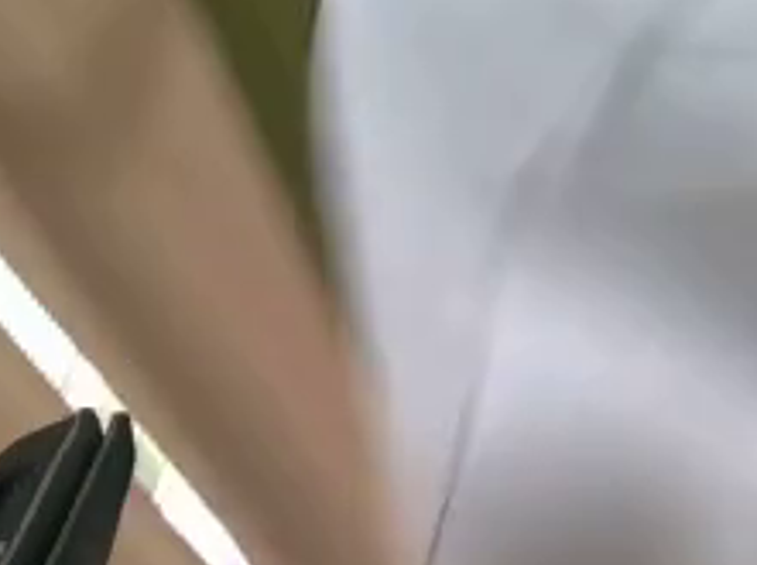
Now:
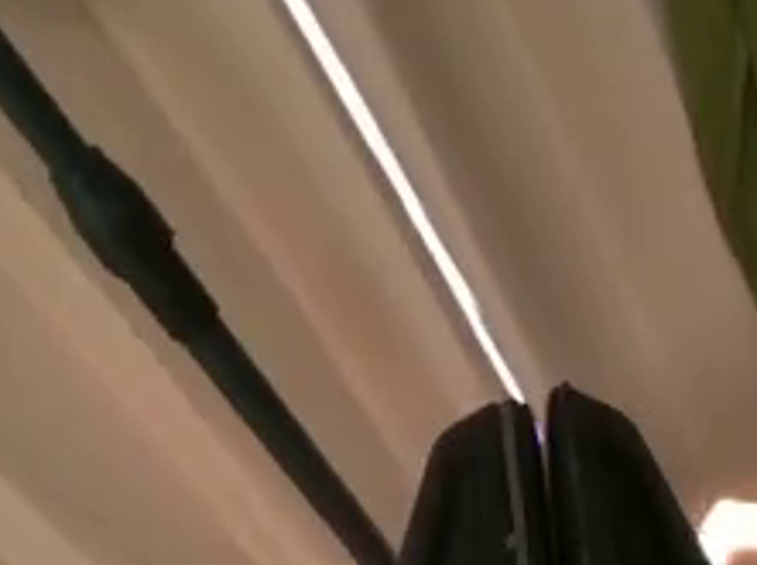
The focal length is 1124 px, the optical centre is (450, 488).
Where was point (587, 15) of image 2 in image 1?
[300, 299]
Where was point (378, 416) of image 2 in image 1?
out of view
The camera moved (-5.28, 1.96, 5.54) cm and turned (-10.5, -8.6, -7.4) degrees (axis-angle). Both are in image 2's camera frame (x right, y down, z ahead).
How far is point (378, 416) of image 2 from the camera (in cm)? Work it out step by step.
In image 1: out of view, so can't triangulate
Estimated depth ≈ 97.1 cm
